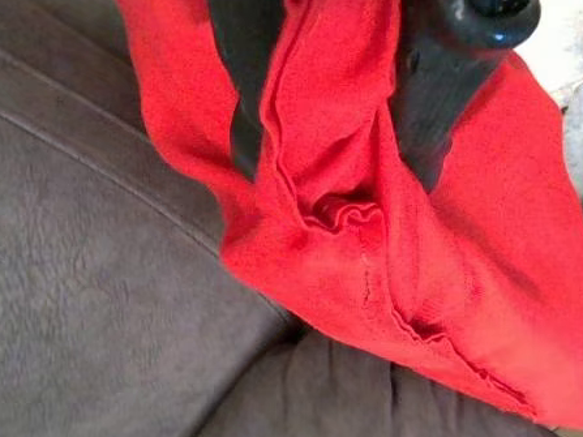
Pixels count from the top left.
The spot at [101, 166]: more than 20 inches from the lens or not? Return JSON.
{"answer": false}
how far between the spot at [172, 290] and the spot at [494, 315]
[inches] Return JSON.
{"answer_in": 7.2}
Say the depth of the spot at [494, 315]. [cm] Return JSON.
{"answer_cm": 11.4}
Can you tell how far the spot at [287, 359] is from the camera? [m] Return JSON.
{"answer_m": 0.278}
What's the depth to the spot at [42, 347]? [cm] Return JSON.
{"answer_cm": 23.9}
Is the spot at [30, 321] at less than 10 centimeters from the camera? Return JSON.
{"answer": false}
